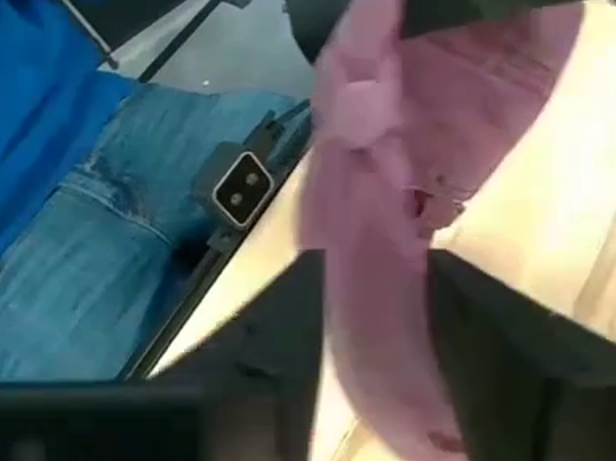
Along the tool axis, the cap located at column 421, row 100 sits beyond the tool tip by 83 mm.
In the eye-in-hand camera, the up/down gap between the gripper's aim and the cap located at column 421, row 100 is 19 mm up.
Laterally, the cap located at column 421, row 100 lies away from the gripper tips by 20 mm to the right.
